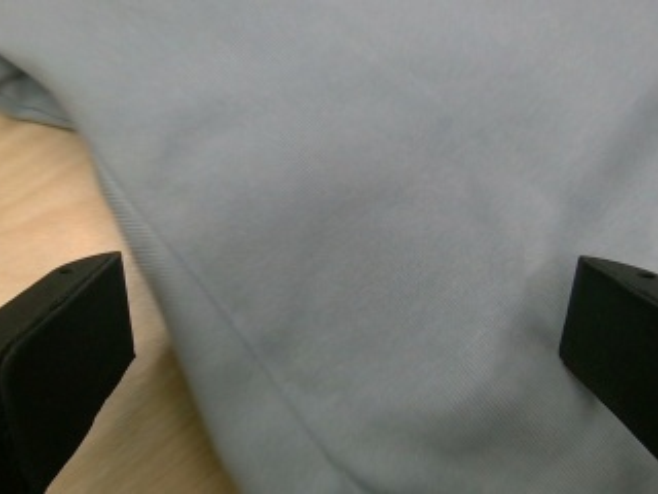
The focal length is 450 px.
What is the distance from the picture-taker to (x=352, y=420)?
87 millimetres

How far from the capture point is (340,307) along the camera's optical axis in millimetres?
94

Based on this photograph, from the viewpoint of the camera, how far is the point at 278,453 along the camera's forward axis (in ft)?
0.276

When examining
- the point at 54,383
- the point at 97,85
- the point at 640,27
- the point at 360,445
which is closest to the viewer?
the point at 54,383

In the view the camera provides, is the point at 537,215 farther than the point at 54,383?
Yes

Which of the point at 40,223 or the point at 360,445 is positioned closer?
the point at 360,445

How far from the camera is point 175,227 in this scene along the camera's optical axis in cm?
9.5

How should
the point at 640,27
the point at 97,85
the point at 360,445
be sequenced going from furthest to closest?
the point at 640,27
the point at 97,85
the point at 360,445

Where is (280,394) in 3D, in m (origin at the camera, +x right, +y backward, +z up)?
(-0.010, -0.088, -0.029)

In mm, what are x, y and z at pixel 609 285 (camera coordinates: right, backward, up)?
(49, -80, -7)

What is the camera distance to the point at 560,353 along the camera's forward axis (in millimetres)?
93

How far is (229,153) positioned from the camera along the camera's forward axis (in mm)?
101

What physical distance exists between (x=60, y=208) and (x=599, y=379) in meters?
0.129

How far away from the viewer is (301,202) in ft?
0.323

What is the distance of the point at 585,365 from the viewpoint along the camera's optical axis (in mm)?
87

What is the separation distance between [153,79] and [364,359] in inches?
3.33

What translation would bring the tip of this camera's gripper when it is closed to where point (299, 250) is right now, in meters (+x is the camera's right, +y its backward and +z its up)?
(-0.010, 0.018, 0.007)

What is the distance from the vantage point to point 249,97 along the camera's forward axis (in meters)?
0.110

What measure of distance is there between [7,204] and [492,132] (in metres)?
0.127

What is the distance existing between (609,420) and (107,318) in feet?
0.320

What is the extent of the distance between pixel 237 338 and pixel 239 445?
2.0cm

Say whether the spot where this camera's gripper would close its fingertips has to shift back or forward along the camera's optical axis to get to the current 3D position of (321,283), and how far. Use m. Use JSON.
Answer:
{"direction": "back", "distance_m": 0.019}

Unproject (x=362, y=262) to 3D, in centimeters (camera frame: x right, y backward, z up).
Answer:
(0.7, -9.7, -0.3)

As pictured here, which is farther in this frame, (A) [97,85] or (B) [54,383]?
(A) [97,85]

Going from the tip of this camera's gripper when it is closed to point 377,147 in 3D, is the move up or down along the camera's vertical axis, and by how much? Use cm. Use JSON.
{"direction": "up", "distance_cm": 3.1}

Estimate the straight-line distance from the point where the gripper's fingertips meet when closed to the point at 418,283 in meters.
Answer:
0.023

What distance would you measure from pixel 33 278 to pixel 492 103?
123 mm
